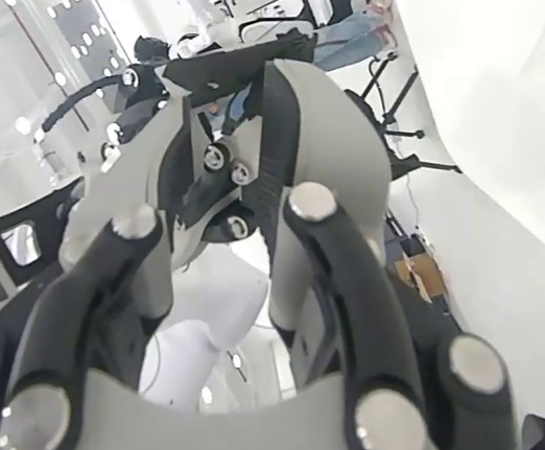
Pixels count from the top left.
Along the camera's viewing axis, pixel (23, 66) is 573 cm out.
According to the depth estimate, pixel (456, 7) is 37 cm from the camera.
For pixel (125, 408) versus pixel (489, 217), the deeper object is pixel (489, 217).
